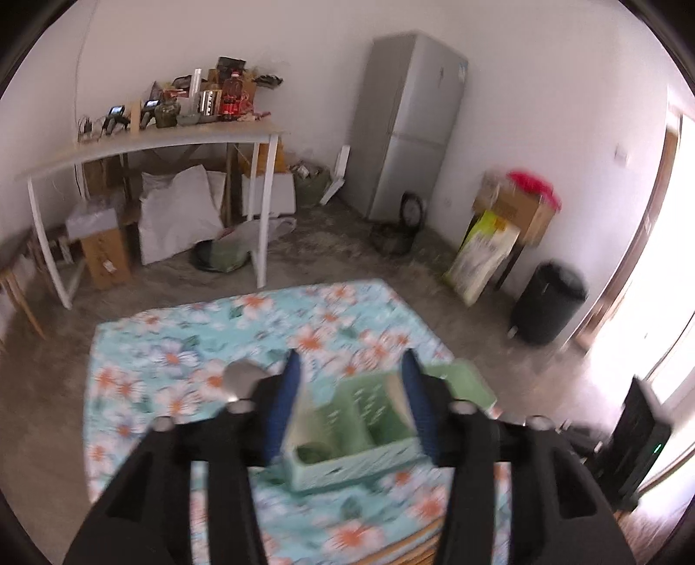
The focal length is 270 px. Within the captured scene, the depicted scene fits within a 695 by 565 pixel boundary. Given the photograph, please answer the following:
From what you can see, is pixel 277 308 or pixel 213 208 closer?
pixel 277 308

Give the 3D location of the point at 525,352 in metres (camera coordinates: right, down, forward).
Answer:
(1.007, 0.338, 1.242)

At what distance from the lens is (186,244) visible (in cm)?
128.6

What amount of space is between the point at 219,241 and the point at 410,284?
1.068 meters

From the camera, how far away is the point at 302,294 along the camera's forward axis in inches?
17.69

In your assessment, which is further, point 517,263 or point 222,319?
point 517,263

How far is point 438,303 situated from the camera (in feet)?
4.687

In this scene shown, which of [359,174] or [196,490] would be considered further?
[359,174]

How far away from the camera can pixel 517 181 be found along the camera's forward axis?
1.256 m

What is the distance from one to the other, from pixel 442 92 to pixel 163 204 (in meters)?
2.002

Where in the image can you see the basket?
(348, 439)

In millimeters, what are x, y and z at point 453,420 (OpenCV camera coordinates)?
(33, 39, 71)

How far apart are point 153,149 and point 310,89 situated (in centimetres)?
125.9

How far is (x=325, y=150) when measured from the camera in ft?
6.666

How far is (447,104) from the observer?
159.0 centimetres

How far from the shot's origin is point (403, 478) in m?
0.254

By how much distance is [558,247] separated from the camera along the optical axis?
1.304 m

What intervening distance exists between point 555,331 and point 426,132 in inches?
64.65
